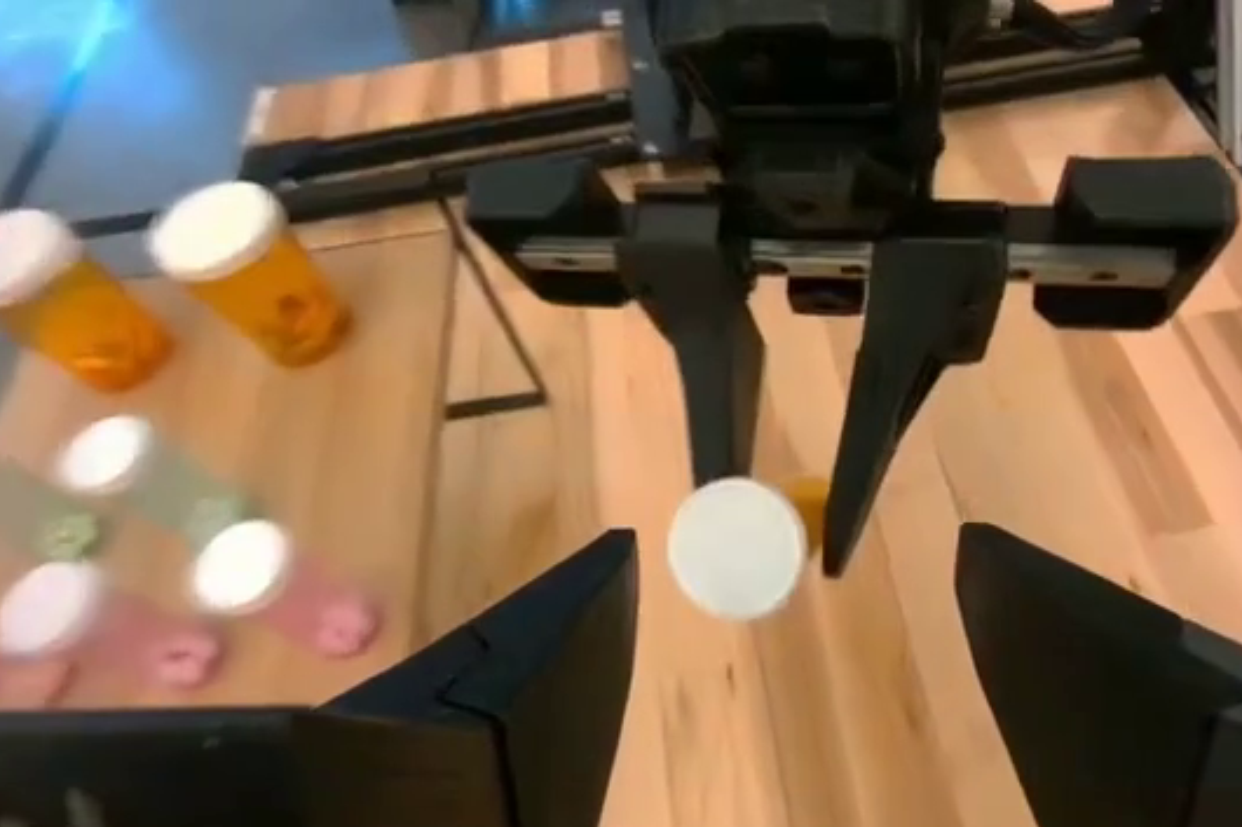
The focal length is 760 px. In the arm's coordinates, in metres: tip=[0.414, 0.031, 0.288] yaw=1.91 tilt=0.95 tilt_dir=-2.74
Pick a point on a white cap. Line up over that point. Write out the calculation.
White cap: pixel (736, 535)
Where the gripper would land: (810, 823)
Error right in the picture ≈ -0.011 m
Error up in the picture ≈ 0.018 m
Picture right, in the arm's axes = (cos(yaw), sin(yaw)) = (cos(1.91), sin(1.91)) = (-0.333, 0.943)
Picture up, in the arm's axes = (-sin(yaw), cos(yaw)) = (-0.943, -0.333)
Move = error right × picture right + error up × picture up = -0.011 × (-0.333, 0.943) + 0.018 × (-0.943, -0.333) = (-0.013, -0.016) m
Target = tip + move = (0.414, 0.031) + (-0.013, -0.016) = (0.401, 0.015) m
Length of the move = √((-0.013)² + (-0.016)²) = 0.021 m
Lined up to begin with (within 0.02 m)? 0.021 ≥ 0.02, so no
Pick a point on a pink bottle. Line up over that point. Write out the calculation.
Pink bottle: pixel (254, 582)
Where the gripper would land: (810, 823)
Error right in the picture ≈ -0.148 m
Error up in the picture ≈ 0.035 m
Picture right, in the arm's axes = (cos(yaw), sin(yaw)) = (cos(1.91), sin(1.91)) = (-0.333, 0.943)
Picture up, in the arm's axes = (-sin(yaw), cos(yaw)) = (-0.943, -0.333)
Move = error right × picture right + error up × picture up = -0.148 × (-0.333, 0.943) + 0.035 × (-0.943, -0.333) = (0.016, -0.151) m
Target = tip + move = (0.414, 0.031) + (0.016, -0.151) = (0.430, -0.120) m
Length of the move = √(0.016² + (-0.151)²) = 0.152 m
Lined up to begin with (within 0.02 m)? 0.152 ≥ 0.02, so no
